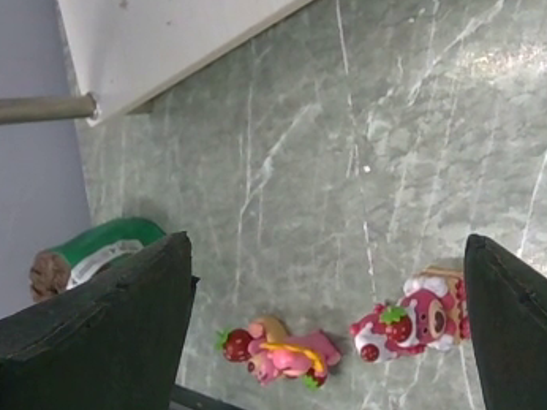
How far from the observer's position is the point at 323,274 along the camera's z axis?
554 mm

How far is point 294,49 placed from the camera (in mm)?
528

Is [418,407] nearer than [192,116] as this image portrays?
Yes

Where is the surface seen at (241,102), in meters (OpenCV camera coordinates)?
(-0.030, -0.098, 0.596)

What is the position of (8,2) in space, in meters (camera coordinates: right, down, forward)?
(-0.349, -0.269, 0.852)

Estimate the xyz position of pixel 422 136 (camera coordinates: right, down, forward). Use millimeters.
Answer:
(109, -50, 445)

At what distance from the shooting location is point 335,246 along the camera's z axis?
1.755 feet

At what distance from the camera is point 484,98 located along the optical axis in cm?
40.1

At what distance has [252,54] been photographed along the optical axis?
571 millimetres

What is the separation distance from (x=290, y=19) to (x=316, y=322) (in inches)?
10.61

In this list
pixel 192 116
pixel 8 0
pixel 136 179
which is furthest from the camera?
pixel 8 0

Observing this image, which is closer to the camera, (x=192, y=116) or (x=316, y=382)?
(x=316, y=382)

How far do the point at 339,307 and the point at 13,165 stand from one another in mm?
523

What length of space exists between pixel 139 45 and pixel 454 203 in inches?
12.99

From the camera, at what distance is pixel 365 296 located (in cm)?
51.9

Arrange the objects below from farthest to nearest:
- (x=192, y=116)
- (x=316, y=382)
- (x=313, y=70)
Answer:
(x=192, y=116) > (x=316, y=382) > (x=313, y=70)

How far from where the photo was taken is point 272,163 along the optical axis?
0.578 metres

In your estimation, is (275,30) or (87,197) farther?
(87,197)

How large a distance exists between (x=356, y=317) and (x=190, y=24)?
284mm

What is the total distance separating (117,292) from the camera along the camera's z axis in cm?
10.9

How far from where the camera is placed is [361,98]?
0.483 m

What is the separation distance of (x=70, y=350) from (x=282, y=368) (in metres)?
0.464

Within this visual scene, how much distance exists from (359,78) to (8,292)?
0.591 metres
